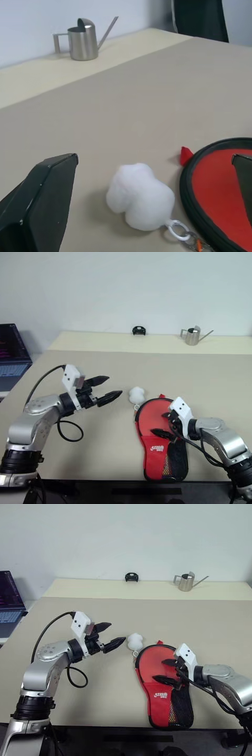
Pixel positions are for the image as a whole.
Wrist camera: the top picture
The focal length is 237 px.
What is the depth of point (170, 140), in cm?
32.3
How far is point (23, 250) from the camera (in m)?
0.061
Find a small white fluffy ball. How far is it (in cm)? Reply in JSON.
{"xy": [139, 197], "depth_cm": 21.0}
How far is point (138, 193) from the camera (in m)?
0.211
